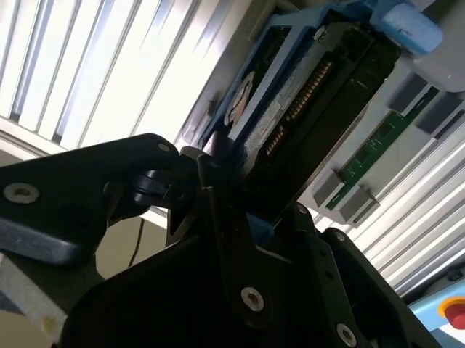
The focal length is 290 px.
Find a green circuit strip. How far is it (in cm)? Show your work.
Location: (394, 123)
Opposite edges: (369, 137), (385, 151)
Apparent size = √((385 − 369)² + (151 − 137)²) = 21 px
Actual size ≈ 1.9 cm
Depth = focal length × actual size / apparent size = 290 × 1.9 / 21 = 26.2 cm
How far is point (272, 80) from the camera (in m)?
0.13
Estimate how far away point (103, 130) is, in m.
0.27
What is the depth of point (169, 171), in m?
0.11
